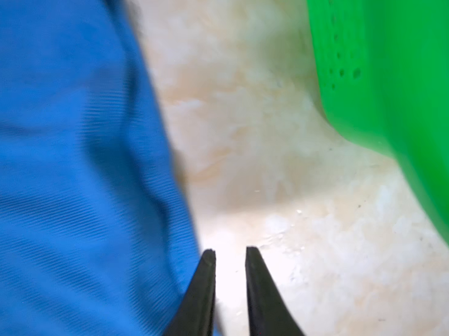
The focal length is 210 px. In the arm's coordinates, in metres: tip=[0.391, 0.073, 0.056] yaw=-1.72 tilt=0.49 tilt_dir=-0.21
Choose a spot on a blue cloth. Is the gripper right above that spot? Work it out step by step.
Blue cloth: at (66, 251)
Going straight down, the gripper lands at: (225, 233)
Offset right in the image ≈ -0.095 m
Offset up in the image ≈ -0.006 m
Image right, in the arm's axes = (cos(yaw), sin(yaw)) = (cos(-1.72), sin(-1.72)) = (-0.149, -0.989)
Image up, in the arm's axes = (-sin(yaw), cos(yaw)) = (0.989, -0.149)
Move = offset right × image right + offset up × image up = -0.095 × (-0.149, -0.989) + (-0.006) × (0.989, -0.149) = (0.008, 0.095) m
Target = tip + move = (0.391, 0.073) + (0.008, 0.095) = (0.399, 0.168) m
Distance to move = √(0.008² + 0.095²) = 0.095 m
Lined up (within 0.02 m)? 0.095 ≥ 0.02, so no
